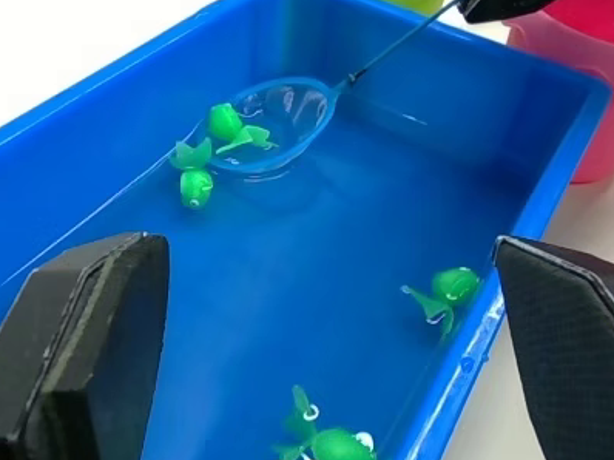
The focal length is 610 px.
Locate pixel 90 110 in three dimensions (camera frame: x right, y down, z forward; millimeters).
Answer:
(-83, -45, 234)

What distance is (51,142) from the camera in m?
0.22

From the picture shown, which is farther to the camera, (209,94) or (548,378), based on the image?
(209,94)

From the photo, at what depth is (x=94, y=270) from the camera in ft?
0.23

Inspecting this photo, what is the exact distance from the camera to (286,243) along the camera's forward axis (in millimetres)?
269

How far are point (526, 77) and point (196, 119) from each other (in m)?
0.15

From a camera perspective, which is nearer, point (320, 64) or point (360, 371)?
point (360, 371)

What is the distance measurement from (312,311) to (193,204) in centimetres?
7.8

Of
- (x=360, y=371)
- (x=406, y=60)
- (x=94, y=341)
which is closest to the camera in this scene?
(x=94, y=341)

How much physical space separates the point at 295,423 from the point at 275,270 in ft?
0.24

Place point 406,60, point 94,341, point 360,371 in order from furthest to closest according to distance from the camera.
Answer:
point 406,60 → point 360,371 → point 94,341

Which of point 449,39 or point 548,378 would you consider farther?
point 449,39

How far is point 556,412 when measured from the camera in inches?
3.01

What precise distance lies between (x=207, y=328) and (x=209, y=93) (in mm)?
120

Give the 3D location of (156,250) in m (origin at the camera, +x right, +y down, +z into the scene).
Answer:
(-0.022, 0.003, 0.087)

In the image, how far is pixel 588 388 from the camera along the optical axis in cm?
6.9

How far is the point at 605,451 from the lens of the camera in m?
0.07

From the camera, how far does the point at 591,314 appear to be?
69 millimetres

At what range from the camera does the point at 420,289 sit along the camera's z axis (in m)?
0.25

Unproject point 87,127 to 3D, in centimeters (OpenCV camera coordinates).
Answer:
(-8.5, -3.9, 23.6)

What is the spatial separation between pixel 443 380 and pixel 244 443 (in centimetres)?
7.2

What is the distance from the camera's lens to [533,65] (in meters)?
0.27

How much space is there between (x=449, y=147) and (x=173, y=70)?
138mm
